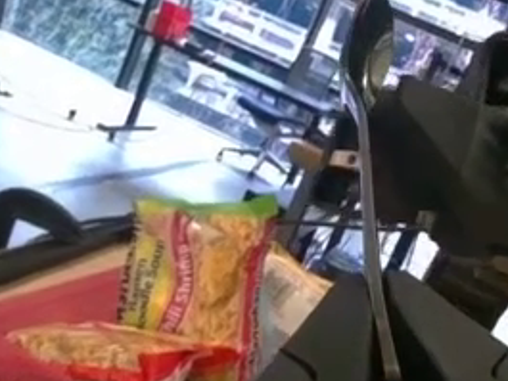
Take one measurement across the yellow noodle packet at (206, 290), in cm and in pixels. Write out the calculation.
Real size ≈ 9.6 cm
Edges: (125, 280), (256, 297)
Size in the image = √((256 - 125)² + (297 - 280)²) = 132 px
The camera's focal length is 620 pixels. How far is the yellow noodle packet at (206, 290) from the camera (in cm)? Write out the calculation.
Depth = focal length · real size / size in the image = 620 · 9.6 / 132 = 45.1 cm
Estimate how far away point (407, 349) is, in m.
0.082
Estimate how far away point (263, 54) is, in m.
4.440
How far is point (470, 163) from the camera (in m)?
0.223
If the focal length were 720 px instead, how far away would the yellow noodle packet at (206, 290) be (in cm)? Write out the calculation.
Depth = focal length · real size / size in the image = 720 · 9.6 / 132 = 52.4 cm
